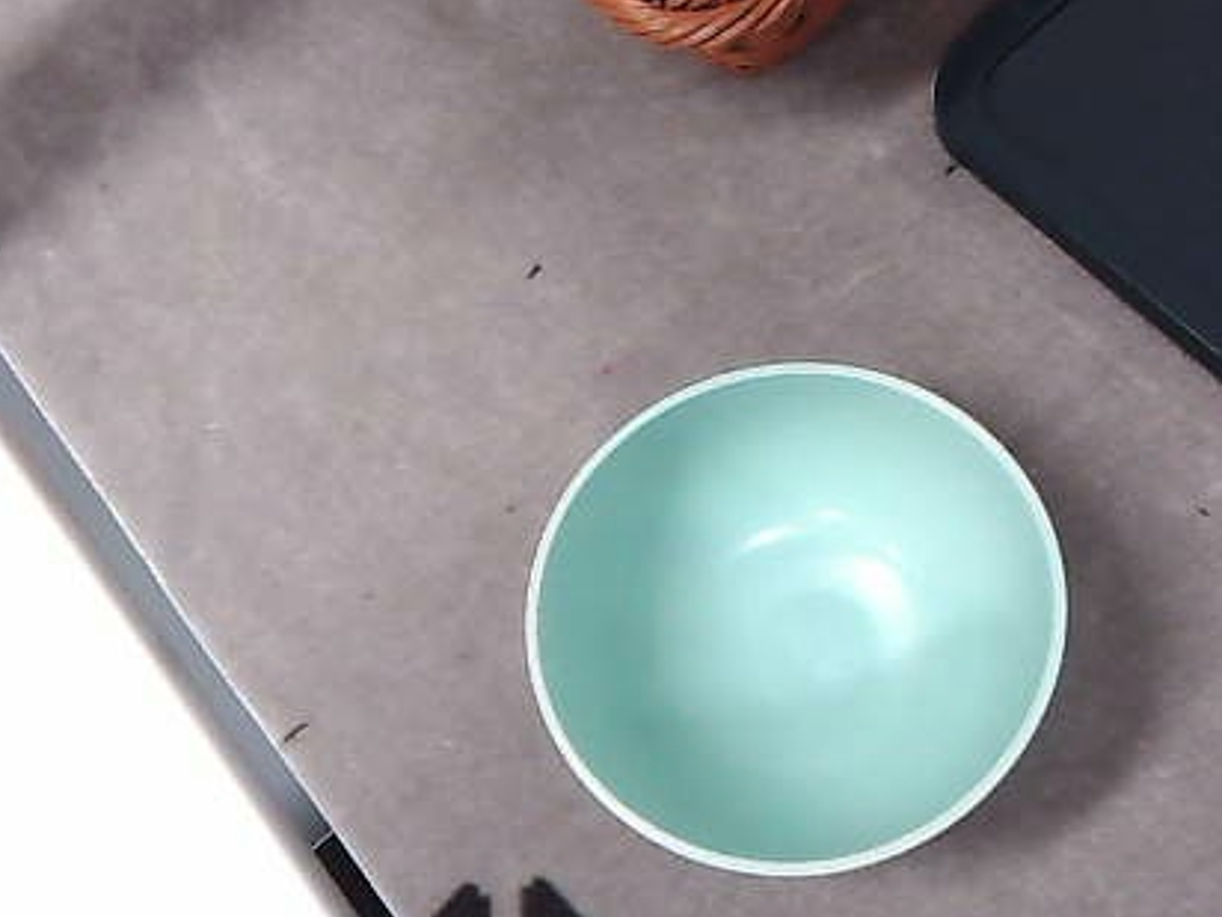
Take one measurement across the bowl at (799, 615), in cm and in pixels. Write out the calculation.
Real size ≈ 12.0 cm
Opposite edges: (526, 620), (1066, 620)
Size in the image = 1066 - 526 = 540 px
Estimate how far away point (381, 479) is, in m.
0.41
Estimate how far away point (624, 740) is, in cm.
33.5
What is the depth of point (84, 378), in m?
0.45
